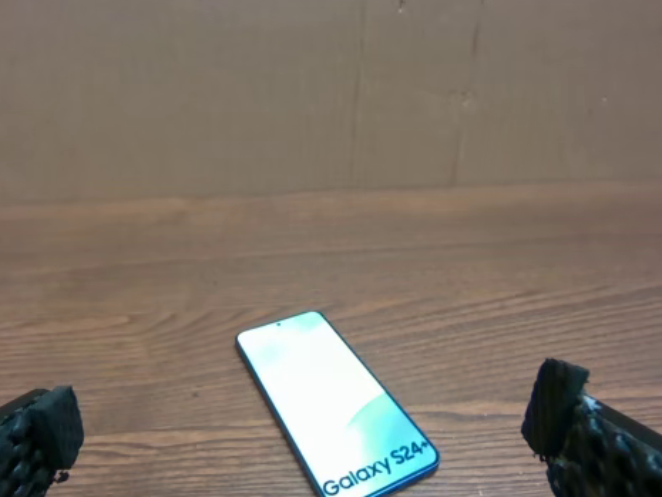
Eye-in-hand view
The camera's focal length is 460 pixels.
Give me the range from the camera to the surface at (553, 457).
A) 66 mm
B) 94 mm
B
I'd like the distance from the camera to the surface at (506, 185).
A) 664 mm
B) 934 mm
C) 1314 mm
A
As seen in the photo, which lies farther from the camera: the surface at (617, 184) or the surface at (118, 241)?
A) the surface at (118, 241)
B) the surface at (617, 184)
B
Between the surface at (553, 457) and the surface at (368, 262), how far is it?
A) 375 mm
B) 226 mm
A
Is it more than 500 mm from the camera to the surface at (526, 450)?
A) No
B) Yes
A
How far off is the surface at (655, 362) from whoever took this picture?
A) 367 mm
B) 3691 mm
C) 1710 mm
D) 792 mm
A
